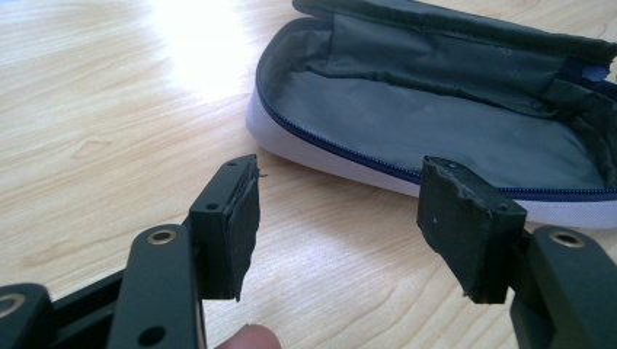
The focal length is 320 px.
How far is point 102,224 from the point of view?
0.160 meters

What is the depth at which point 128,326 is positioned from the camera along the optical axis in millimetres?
48

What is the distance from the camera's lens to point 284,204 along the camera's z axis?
0.571ft

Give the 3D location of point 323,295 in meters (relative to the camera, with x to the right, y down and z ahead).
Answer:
(0.007, 0.057, 0.149)

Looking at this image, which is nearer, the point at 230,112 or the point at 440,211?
the point at 440,211

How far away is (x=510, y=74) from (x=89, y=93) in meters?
0.281

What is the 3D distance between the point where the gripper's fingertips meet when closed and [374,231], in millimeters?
65

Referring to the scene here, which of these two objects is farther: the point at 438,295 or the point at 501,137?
the point at 501,137

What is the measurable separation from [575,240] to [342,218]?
112mm

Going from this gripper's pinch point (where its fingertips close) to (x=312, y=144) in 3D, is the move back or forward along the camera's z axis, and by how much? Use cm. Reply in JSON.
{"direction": "forward", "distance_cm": 4.2}

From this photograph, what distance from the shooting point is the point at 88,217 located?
0.162m

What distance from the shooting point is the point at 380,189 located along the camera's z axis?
183 mm

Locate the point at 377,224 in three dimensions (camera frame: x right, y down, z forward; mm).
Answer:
(37, 27, 171)

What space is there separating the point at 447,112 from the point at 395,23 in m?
0.070

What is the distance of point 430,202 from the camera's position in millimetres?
98

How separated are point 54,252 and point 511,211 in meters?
0.188

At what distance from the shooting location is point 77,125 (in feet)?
0.635

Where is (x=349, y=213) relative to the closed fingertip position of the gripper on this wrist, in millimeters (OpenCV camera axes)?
(13, 14, 60)

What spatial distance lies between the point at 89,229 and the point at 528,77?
0.912 ft

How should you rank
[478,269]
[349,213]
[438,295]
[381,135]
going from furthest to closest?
1. [381,135]
2. [349,213]
3. [438,295]
4. [478,269]

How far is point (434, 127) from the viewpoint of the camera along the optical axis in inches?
8.18

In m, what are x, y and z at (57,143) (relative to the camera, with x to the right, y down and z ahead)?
(-0.149, -0.019, 0.185)

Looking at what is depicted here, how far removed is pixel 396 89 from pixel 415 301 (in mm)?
143

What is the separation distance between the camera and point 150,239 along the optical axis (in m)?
0.069

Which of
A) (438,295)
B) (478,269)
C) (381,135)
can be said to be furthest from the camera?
(381,135)

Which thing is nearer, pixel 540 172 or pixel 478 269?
pixel 478 269

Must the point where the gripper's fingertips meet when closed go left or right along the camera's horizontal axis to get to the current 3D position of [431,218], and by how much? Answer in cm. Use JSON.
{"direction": "right", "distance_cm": 2.8}
